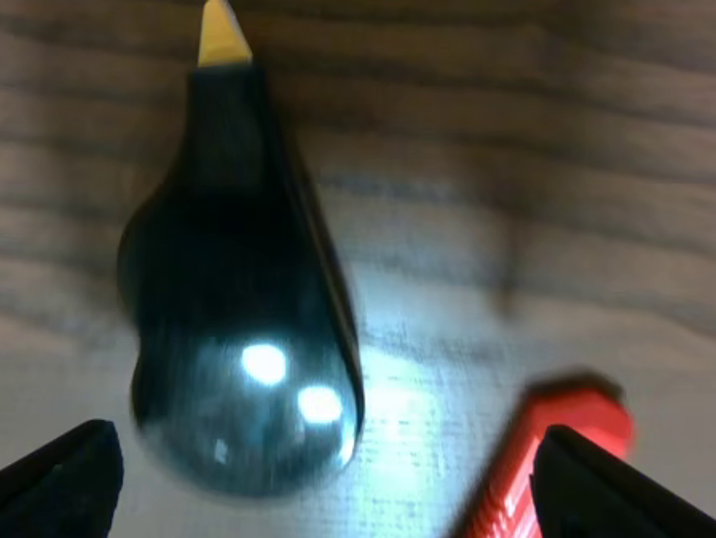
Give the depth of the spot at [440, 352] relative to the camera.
11.6 centimetres

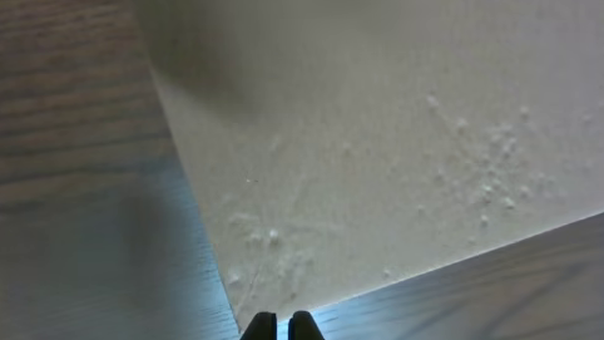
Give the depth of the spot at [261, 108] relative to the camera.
14.1 centimetres

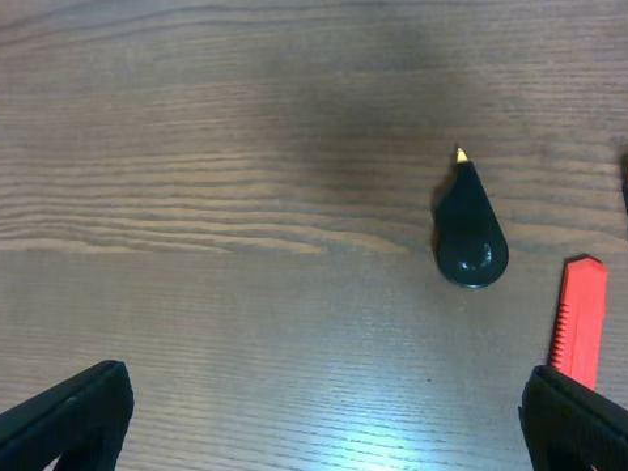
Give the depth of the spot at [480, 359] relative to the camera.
28.3 centimetres

